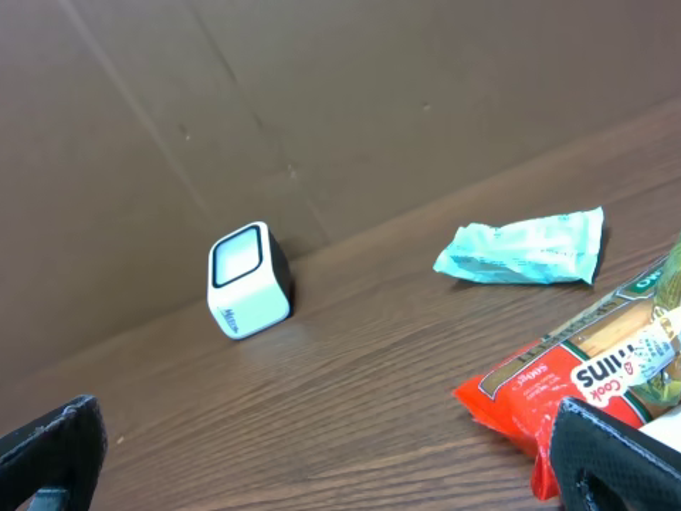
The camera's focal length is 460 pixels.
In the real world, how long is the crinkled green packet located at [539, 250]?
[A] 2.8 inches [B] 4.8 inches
B
